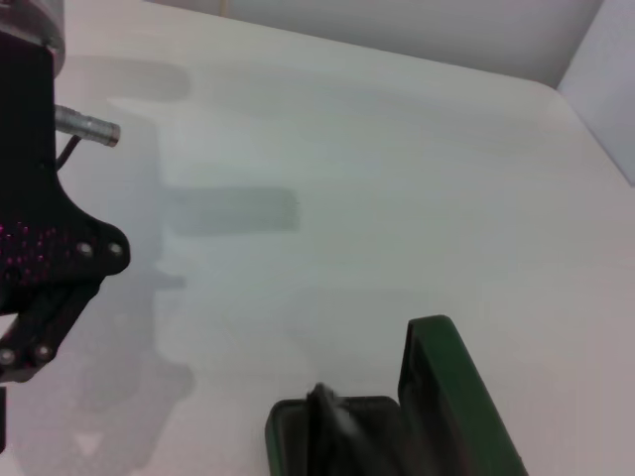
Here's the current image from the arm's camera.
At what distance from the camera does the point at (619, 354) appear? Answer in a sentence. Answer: In camera coordinates, the point at (619, 354) has a depth of 17.2 inches.
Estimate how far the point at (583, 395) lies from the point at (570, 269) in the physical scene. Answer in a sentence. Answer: The direct distance between the point at (570, 269) and the point at (583, 395) works out to 5.0 inches.
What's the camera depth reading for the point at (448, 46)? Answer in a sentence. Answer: Relative to the camera, the point at (448, 46) sits at a depth of 28.4 inches.
